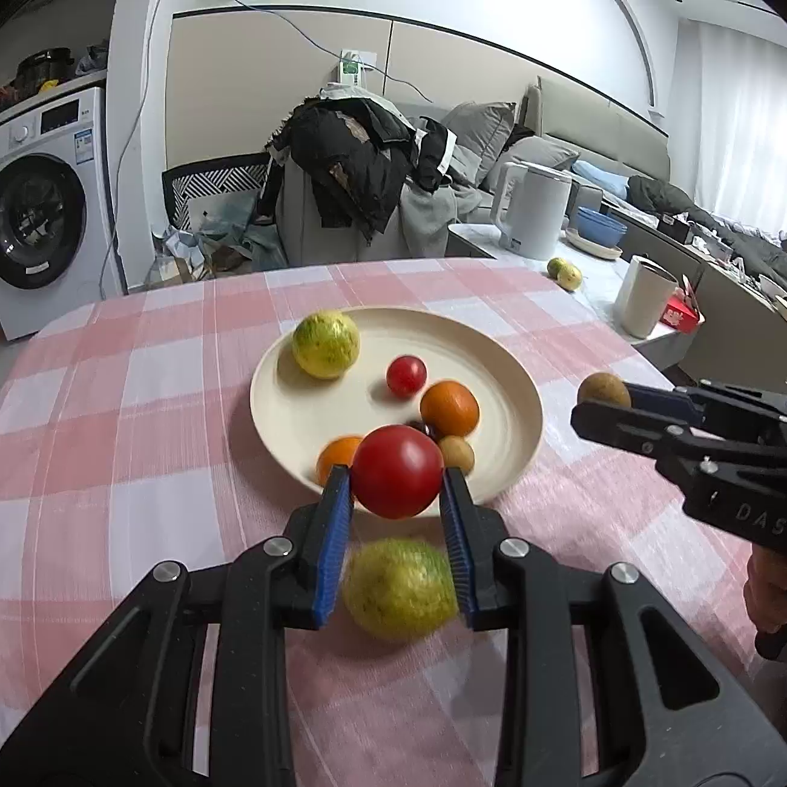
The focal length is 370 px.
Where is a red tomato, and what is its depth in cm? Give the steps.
Pixel: (398, 465)
Endpoints: (356, 448), (436, 496)
Size in the image = sqrt((436 - 356)^2 + (496 - 448)^2) = 93 px
Actual size ≈ 3.0 cm
Distance from the camera = focal length * actual size / size in the image = 370 * 3.0 / 93 = 11.9 cm
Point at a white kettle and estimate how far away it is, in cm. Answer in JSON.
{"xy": [532, 222], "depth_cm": 76.3}
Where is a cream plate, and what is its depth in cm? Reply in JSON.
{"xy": [300, 411], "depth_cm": 24.9}
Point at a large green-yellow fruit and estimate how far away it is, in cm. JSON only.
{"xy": [398, 583], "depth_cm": 13.0}
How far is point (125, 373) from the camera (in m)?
0.26
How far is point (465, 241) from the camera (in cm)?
85.3
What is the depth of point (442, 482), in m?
0.12
